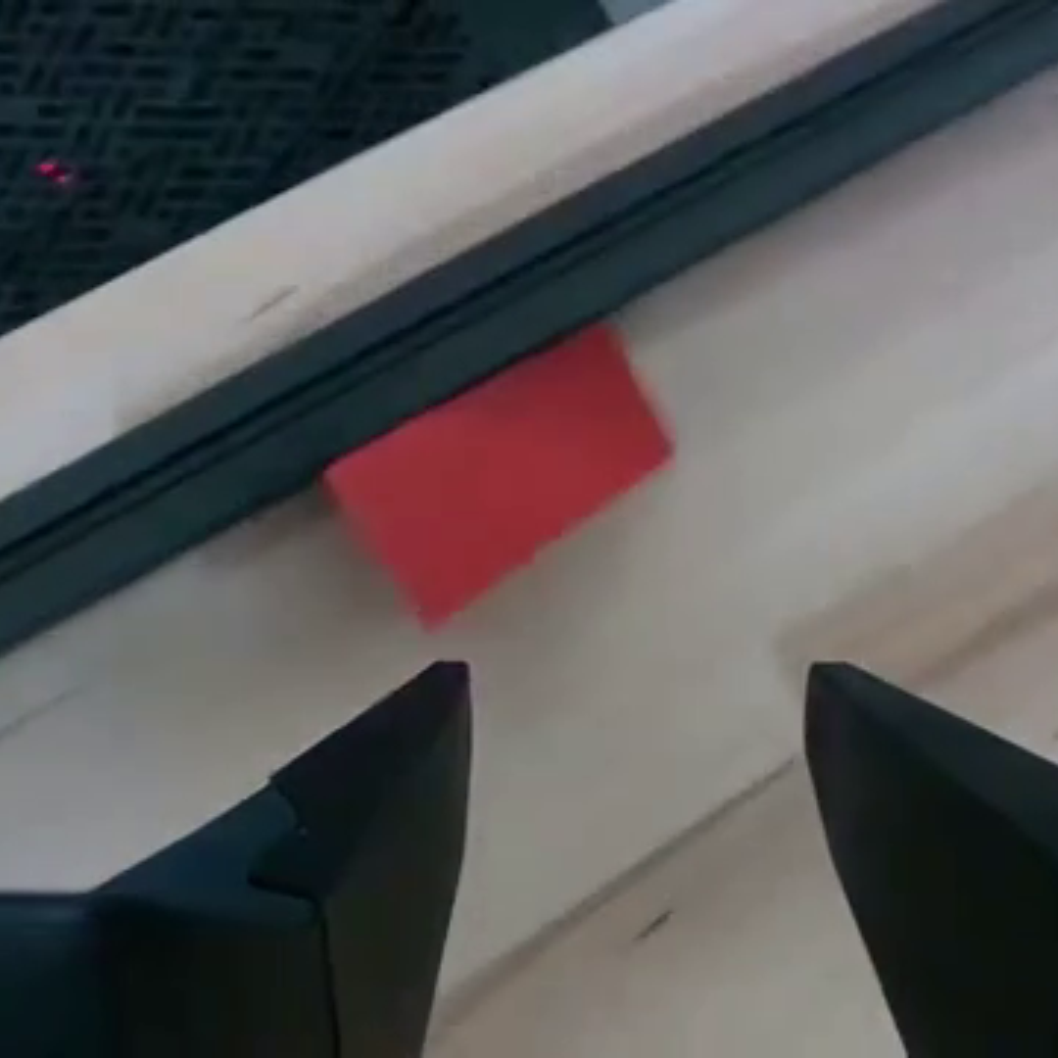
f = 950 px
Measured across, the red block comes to 2.8 cm.
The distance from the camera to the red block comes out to 16.3 cm.
